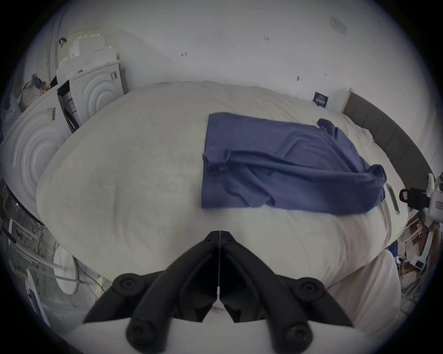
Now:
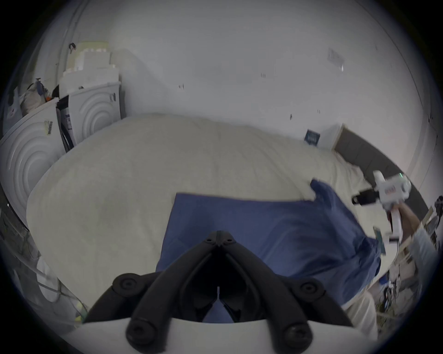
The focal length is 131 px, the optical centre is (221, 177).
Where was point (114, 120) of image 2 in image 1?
[117, 96]
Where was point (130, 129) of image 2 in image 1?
[138, 97]
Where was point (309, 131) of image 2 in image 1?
[316, 93]
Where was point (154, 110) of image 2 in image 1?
[158, 81]
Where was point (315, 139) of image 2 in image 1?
[324, 101]
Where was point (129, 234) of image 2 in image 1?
[154, 171]
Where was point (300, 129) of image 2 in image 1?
[308, 91]
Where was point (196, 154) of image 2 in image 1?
[211, 105]
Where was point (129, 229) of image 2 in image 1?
[153, 167]
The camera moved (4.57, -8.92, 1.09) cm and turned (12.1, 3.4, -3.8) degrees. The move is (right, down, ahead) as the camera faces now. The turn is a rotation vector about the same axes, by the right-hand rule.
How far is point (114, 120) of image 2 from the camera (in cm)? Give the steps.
In image 1: (117, 96)
Lens distortion: too large to triangulate
Depth by eye ≈ 83.5 cm
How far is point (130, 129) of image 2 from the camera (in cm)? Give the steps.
In image 1: (138, 97)
Lens distortion: too large to triangulate
Depth by eye ≈ 61.2 cm
